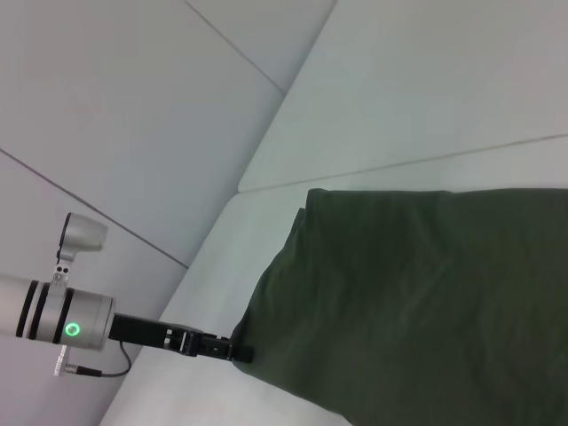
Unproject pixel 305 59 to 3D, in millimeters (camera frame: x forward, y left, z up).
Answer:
(1129, -34, 327)

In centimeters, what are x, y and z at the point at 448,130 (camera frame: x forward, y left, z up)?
(59.3, -17.5, 9.3)

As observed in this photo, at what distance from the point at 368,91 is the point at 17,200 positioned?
1.827ft

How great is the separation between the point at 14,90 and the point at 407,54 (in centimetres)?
59.2

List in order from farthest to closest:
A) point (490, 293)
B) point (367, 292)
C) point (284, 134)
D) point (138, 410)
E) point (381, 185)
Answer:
1. point (284, 134)
2. point (138, 410)
3. point (381, 185)
4. point (367, 292)
5. point (490, 293)

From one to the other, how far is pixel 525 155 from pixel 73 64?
0.710 meters

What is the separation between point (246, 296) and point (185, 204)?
0.303 metres

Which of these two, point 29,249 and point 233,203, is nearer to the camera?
point 29,249

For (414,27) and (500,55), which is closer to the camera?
(500,55)

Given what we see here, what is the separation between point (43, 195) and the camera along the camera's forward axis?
0.849 m

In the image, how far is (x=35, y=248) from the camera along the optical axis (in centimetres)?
84.2

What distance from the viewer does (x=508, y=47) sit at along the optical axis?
597 millimetres

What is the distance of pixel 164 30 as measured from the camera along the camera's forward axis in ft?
3.171

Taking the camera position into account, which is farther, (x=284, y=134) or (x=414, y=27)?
(x=284, y=134)

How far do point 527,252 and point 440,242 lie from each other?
8.8cm

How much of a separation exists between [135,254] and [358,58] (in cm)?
50.6

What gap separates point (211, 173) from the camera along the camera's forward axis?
1.011 m

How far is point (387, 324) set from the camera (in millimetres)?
486

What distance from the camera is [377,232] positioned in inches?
22.53

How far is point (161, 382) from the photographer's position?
78.9 centimetres

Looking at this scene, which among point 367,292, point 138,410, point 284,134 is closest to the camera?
point 367,292

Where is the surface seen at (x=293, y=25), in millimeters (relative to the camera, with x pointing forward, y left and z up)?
(1118, -8, 394)

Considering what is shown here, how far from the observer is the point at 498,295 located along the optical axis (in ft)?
1.360
